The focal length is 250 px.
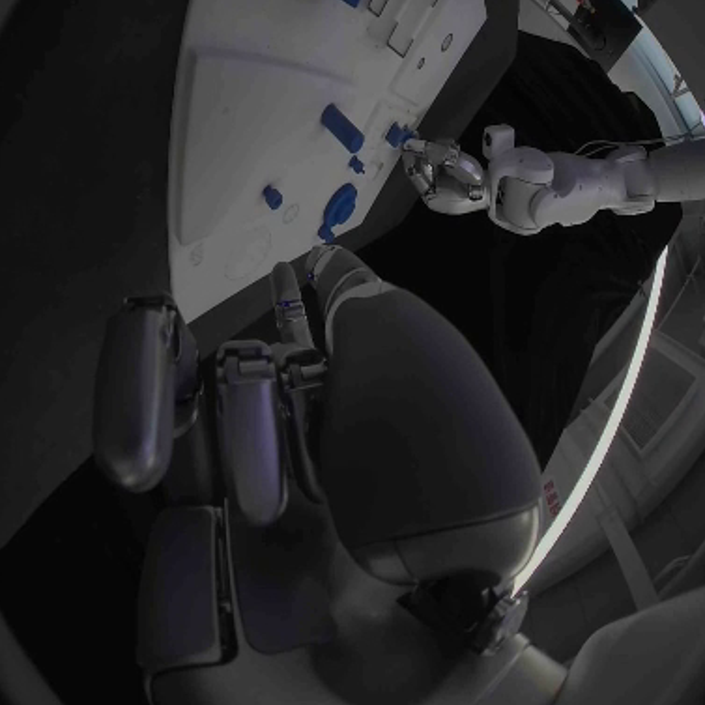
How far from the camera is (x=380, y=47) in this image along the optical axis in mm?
154

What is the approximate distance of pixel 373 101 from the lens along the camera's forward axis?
0.686 feet

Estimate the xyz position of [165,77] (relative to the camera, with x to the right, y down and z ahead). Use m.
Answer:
(-0.099, -0.111, 0.076)

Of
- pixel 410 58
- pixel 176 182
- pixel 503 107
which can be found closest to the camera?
pixel 176 182

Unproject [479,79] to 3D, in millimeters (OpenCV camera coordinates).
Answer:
(275, -455, 362)

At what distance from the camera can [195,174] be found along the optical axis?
118 millimetres

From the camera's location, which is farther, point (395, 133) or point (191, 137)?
point (395, 133)

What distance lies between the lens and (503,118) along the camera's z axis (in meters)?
0.821

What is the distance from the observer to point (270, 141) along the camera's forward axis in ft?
0.475

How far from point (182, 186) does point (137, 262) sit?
0.230 feet

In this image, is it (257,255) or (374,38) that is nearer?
(374,38)

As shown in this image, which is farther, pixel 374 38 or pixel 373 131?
pixel 373 131

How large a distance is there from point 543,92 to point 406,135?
1190 mm

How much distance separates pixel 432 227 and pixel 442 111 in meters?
0.530

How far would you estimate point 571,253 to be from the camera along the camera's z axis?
0.846 metres

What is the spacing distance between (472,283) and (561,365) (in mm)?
582

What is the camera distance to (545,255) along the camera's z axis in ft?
2.804

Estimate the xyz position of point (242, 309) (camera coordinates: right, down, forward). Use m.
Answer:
(-0.162, -0.048, 0.347)

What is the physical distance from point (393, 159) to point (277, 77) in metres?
0.311

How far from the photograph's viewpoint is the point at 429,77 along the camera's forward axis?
0.231 m

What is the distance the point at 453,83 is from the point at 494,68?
221 millimetres

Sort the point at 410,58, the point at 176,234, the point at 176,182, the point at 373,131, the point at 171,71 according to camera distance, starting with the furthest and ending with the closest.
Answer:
the point at 373,131
the point at 410,58
the point at 176,234
the point at 176,182
the point at 171,71

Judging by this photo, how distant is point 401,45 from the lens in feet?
0.471
